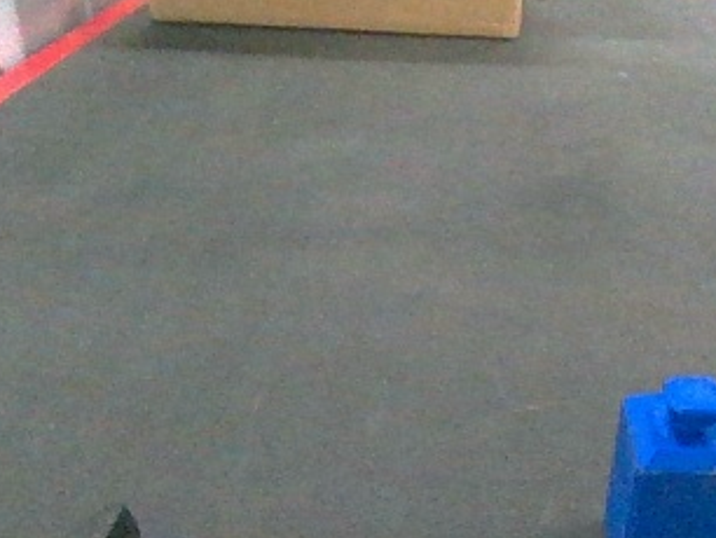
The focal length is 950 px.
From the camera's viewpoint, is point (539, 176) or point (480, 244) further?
point (539, 176)

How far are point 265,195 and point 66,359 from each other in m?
0.245

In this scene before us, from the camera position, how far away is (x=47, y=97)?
971 mm

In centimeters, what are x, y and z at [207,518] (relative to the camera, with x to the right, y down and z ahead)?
(-6.6, 11.1, 42.1)

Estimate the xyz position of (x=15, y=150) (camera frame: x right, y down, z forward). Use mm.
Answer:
(-283, -97, 838)

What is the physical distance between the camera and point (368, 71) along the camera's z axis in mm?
1037

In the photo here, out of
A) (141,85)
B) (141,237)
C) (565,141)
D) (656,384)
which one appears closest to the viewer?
(656,384)

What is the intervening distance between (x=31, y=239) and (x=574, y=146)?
45.0 centimetres

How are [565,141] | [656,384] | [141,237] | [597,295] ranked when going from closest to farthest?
[656,384] → [597,295] → [141,237] → [565,141]

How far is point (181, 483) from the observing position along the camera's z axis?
17.43 inches

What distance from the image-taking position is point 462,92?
976 mm

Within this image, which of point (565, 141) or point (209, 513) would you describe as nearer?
point (209, 513)

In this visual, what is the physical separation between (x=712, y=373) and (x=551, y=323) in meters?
0.100

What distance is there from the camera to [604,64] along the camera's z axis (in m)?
1.070

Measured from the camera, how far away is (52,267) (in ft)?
2.108

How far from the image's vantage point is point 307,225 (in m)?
0.692

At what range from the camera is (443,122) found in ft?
2.931

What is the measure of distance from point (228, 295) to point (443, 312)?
135mm

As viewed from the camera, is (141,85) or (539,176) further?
(141,85)

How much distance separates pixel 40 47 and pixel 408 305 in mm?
733

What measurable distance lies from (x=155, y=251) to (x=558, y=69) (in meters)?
0.568

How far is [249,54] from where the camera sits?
1.104 m

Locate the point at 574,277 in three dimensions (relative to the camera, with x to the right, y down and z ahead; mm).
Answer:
(143, 6, 614)
